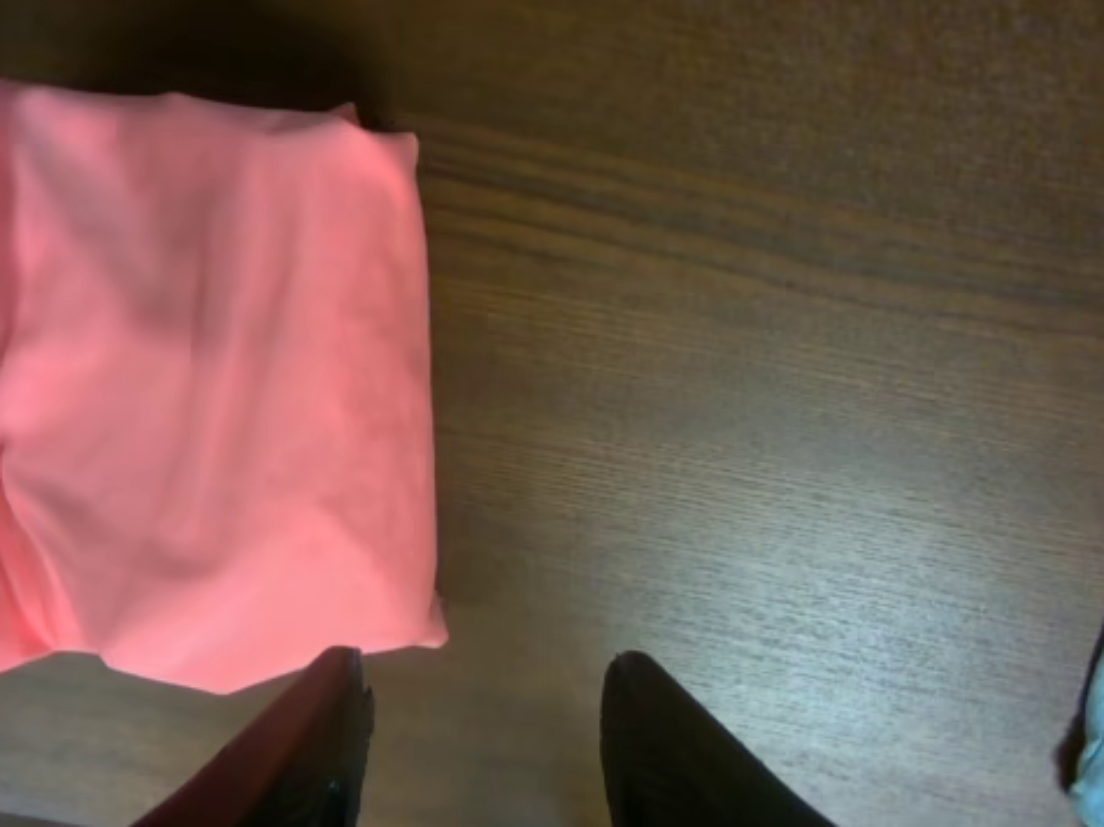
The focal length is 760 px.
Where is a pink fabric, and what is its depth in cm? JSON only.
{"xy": [149, 249], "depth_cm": 20.2}
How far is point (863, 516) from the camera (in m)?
0.28
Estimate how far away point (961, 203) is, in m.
0.24
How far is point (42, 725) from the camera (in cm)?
33.6
